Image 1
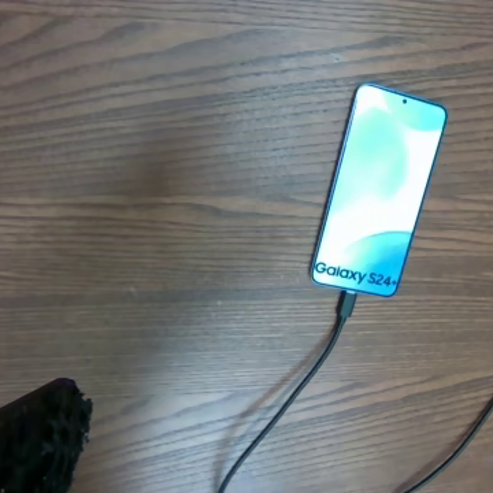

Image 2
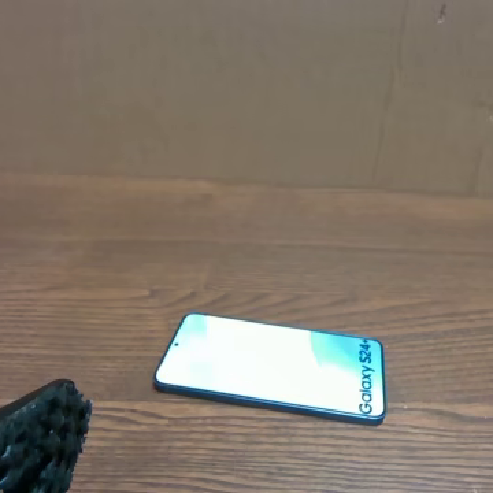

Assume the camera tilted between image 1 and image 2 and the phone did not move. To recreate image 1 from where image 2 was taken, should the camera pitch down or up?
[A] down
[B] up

[A]

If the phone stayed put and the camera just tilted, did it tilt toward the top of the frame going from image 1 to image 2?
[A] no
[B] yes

[B]

